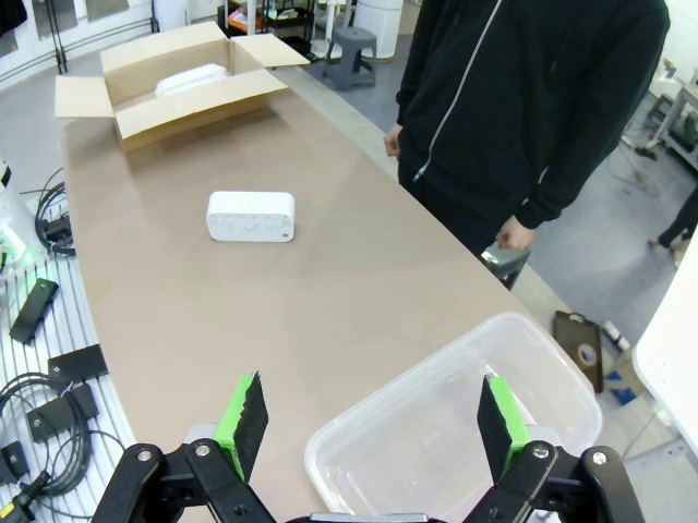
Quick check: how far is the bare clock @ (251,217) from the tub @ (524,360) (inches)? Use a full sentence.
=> As the crow flies, the bare clock to the tub is 17.4 inches.
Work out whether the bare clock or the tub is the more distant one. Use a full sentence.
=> Comparing the bare clock with the tub, the object at greater depth is the bare clock.
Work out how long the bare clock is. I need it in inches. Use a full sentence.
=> At full length, the bare clock measures close to 5.3 inches.
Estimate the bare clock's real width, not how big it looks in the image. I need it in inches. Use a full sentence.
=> For the bare clock, the width is 3.1 inches.
